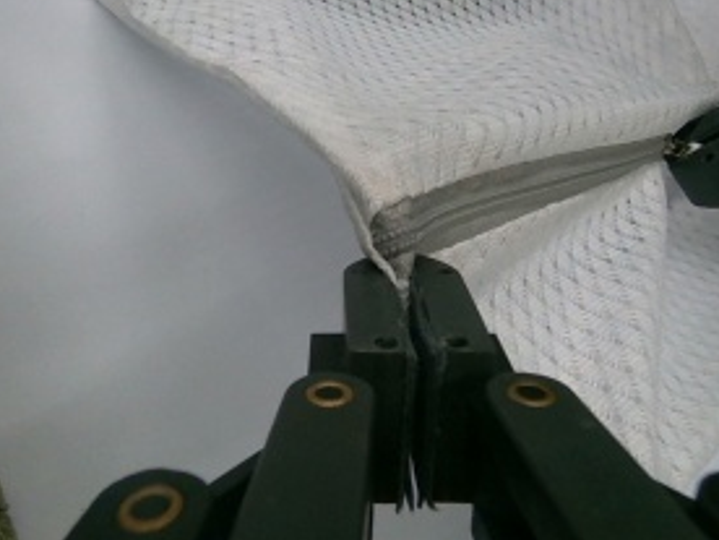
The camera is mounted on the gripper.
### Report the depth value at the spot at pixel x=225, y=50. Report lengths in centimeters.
16.7 cm

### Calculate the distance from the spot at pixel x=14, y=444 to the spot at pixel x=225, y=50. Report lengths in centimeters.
12.1 cm

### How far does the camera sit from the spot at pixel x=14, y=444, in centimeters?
13.3 cm

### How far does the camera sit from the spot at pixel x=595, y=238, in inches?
7.1 in

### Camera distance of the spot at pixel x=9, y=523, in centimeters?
11.9 cm

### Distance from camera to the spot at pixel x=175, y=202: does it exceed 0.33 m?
no

